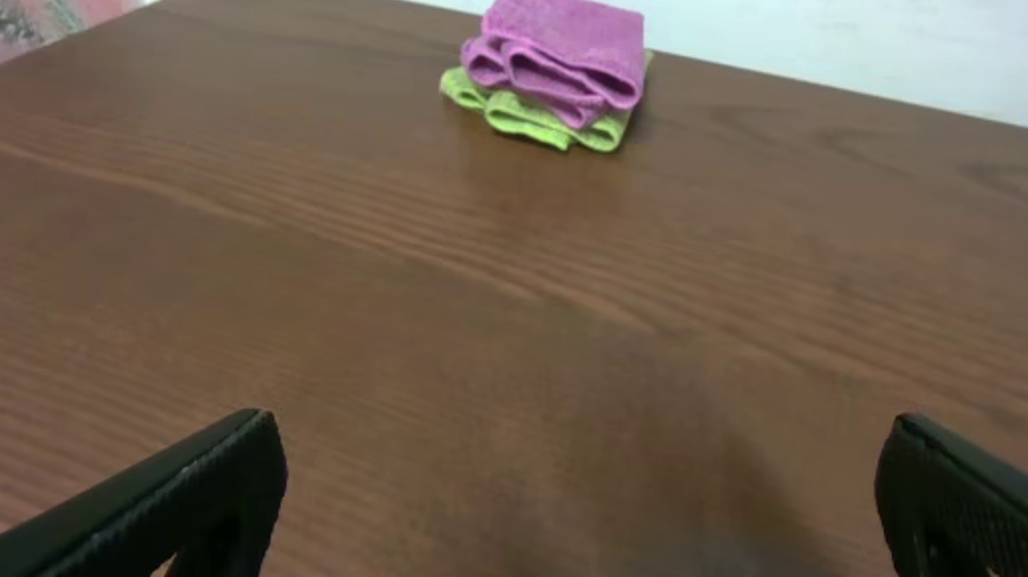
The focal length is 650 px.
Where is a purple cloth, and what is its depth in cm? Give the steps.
Pixel: (560, 53)
Endpoints: (480, 36), (642, 80)
Apparent size = √((642 − 480)² + (80 − 36)²) = 168 px
True size ≈ 10.8 cm
Depth = focal length × true size / apparent size = 650 × 10.8 / 168 = 41.8 cm
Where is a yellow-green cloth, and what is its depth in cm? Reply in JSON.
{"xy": [516, 115], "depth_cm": 44.2}
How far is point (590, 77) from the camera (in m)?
0.420
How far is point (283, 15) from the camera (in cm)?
59.9
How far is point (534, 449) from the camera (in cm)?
27.0
